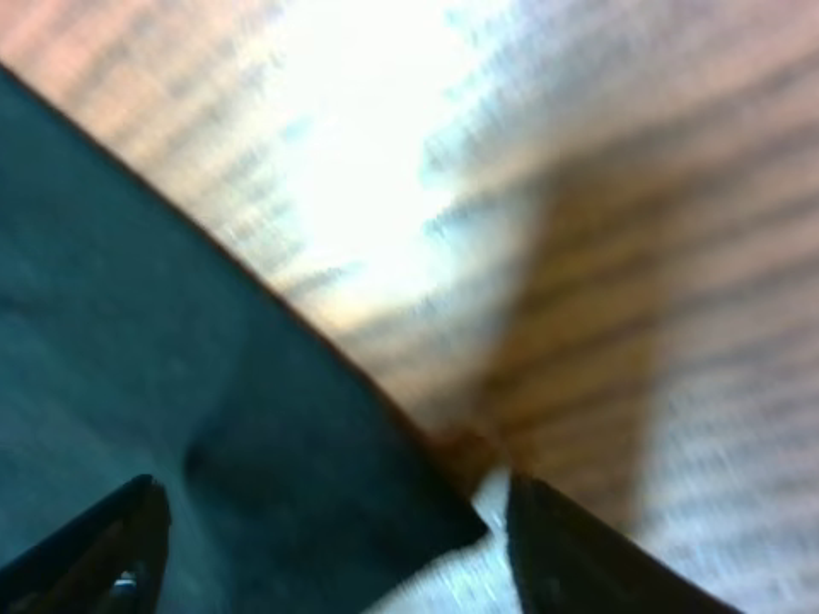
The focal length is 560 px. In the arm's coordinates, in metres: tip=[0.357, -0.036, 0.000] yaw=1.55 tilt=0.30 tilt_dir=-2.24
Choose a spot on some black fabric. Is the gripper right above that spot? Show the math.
Black fabric: pixel (46, 352)
Where the gripper would land: (346, 481)
Offset right in the picture ≈ -0.064 m
Offset up in the picture ≈ 0.019 m
Picture right, in the arm's axes = (cos(yaw), sin(yaw)) = (cos(1.55), sin(1.55)) = (0.021, 1.000)
Picture up, in the arm's axes = (-sin(yaw), cos(yaw)) = (-1.000, 0.021)
Move = offset right × picture right + offset up × picture up = -0.064 × (0.021, 1.000) + 0.019 × (-1.000, 0.021) = (-0.020, -0.064) m
Goal = tip + move = (0.357, -0.036) + (-0.020, -0.064) = (0.337, -0.100) m
Length of the move = √((-0.020)² + (-0.064)²) = 0.067 m
Lined up (within 0.02 m)? 0.067 ≥ 0.02, so no
